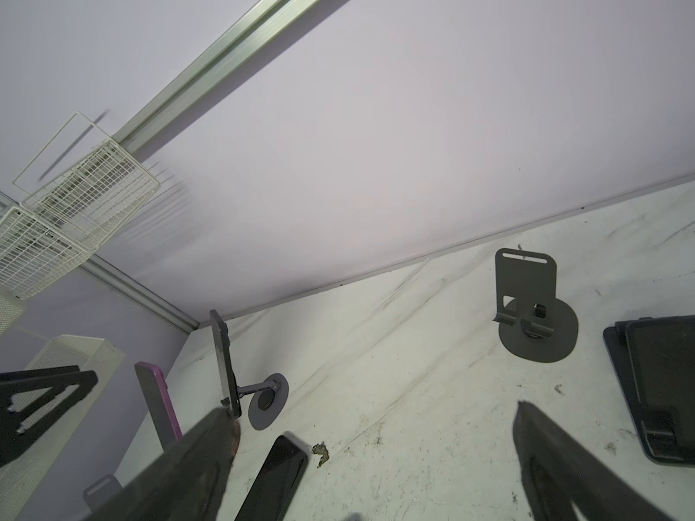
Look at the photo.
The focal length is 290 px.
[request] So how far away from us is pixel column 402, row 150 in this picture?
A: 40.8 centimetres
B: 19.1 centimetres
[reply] A: 40.8 centimetres
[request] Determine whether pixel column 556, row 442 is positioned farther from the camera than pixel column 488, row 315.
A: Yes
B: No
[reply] B: No
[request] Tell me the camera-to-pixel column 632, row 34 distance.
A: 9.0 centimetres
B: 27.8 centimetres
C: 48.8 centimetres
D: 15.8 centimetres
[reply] B: 27.8 centimetres
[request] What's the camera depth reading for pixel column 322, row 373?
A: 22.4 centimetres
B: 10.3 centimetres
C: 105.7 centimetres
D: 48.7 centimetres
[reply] D: 48.7 centimetres
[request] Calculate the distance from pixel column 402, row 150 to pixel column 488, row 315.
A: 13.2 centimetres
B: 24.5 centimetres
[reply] B: 24.5 centimetres
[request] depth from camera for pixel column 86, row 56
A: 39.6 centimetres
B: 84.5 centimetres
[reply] A: 39.6 centimetres
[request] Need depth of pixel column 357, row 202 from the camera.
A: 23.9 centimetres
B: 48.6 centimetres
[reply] B: 48.6 centimetres
